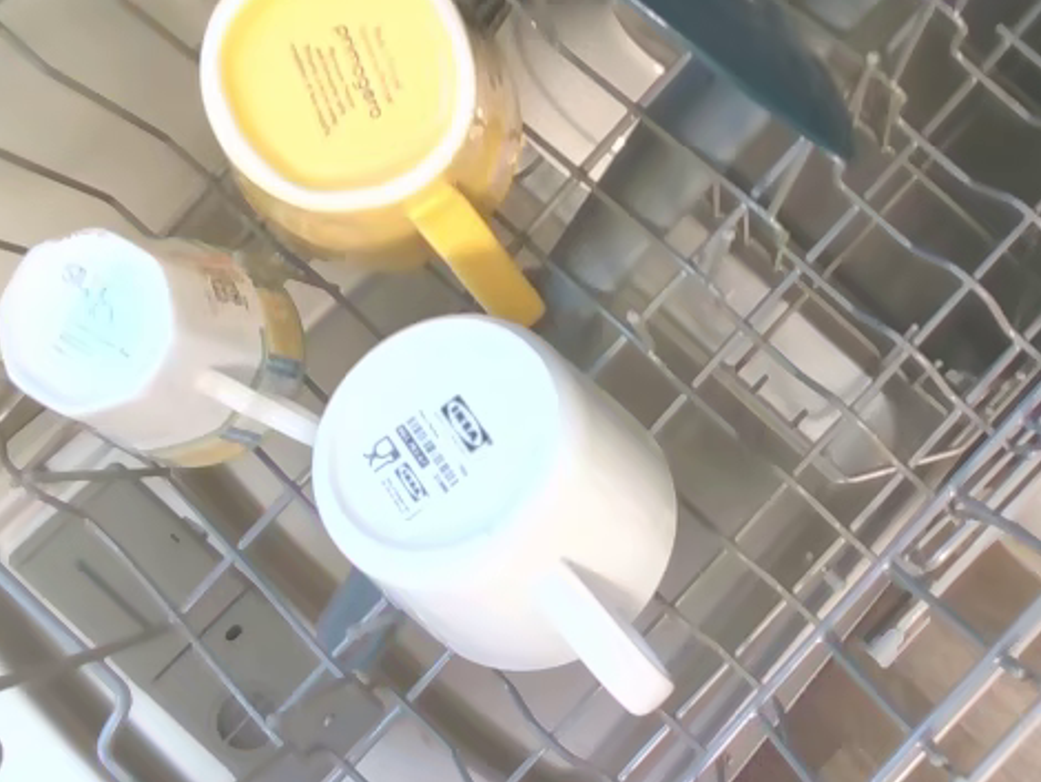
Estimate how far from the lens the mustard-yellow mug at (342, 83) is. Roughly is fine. Around 402 mm.
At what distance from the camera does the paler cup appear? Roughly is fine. Approximately 416 mm.
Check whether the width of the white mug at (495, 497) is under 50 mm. no
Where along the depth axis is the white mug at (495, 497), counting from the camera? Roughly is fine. Approximately 377 mm.
